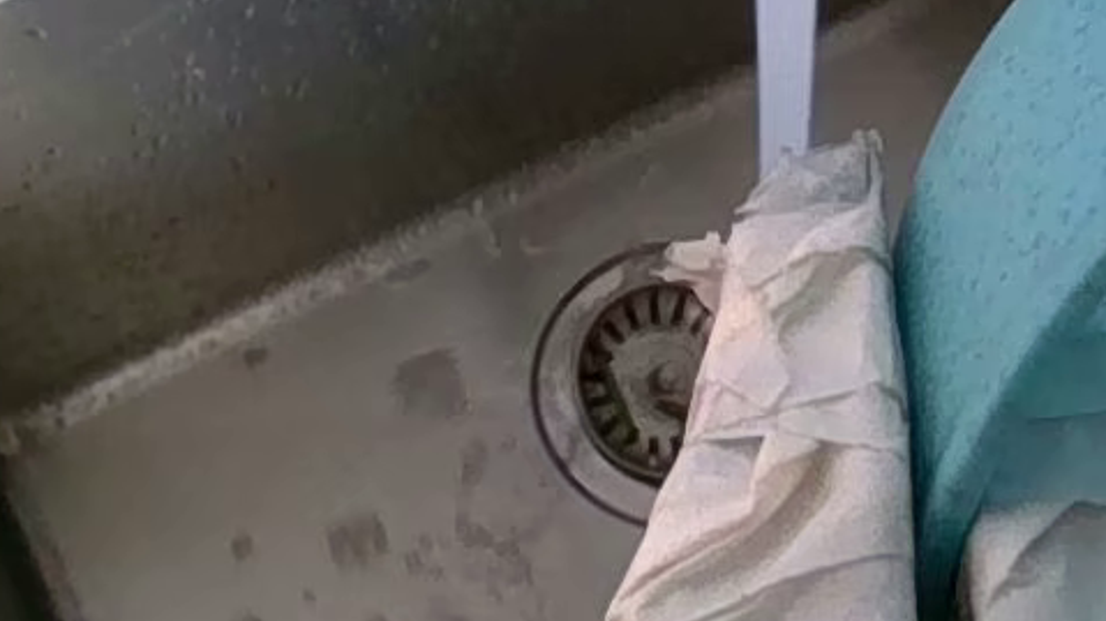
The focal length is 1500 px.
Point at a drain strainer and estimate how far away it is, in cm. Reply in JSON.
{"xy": [622, 338], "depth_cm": 59.0}
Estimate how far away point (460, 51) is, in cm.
52.3
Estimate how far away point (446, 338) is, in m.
0.585
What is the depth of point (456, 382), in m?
0.578
